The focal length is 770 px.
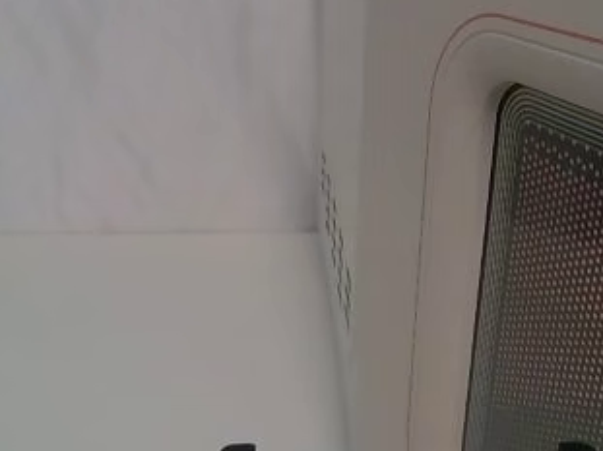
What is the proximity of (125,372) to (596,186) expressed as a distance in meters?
0.31

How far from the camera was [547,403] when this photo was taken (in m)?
0.20

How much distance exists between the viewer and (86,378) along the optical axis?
415mm

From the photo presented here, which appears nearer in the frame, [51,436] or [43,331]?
[51,436]

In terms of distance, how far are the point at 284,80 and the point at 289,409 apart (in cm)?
24.2

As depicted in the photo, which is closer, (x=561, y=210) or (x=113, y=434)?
(x=561, y=210)

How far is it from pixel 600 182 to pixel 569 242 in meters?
0.02

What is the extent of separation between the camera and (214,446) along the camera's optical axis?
0.37m

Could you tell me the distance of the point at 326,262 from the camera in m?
0.50

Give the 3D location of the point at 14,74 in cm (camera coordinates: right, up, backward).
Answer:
(-19.3, 10.2, -53.2)

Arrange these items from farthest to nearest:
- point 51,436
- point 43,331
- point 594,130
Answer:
point 43,331, point 51,436, point 594,130

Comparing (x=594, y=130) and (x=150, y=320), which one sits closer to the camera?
(x=594, y=130)

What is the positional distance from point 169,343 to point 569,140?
312 millimetres

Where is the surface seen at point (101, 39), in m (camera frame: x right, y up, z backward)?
(-0.133, 0.125, -0.522)

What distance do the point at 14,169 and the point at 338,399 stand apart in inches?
11.98

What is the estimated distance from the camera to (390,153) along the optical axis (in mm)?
237

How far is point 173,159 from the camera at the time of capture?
55.9cm

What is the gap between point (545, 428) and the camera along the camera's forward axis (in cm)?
20.3

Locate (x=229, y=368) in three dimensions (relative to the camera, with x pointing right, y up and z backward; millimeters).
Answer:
(-38, -77, -423)

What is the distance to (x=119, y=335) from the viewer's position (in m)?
0.45

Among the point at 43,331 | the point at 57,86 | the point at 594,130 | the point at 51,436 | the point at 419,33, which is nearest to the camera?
the point at 594,130

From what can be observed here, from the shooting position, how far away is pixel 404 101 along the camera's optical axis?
0.23 meters

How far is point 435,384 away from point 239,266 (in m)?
0.29
